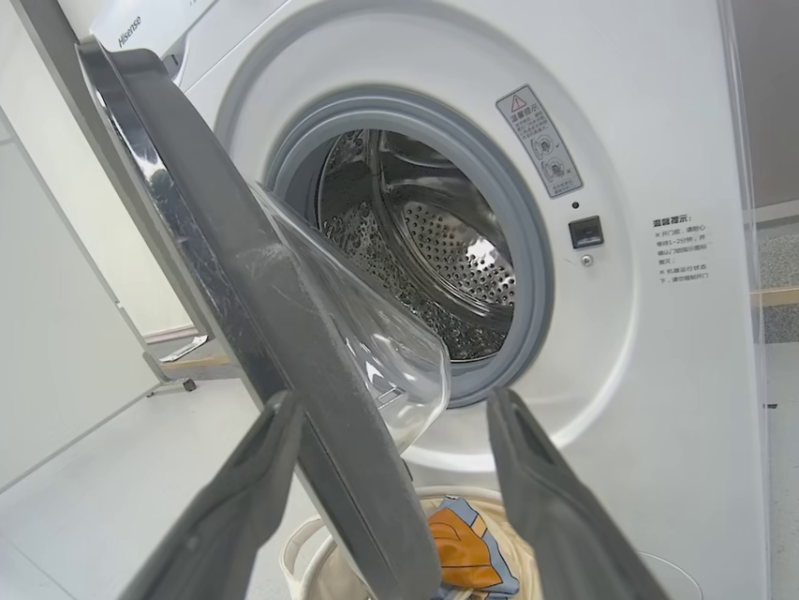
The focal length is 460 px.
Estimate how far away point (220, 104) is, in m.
0.474
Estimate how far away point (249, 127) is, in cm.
49.3
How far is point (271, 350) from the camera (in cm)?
16.8
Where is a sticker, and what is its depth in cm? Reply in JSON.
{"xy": [521, 109], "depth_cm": 34.0}
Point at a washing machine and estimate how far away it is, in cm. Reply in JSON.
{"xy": [495, 139], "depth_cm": 36.0}
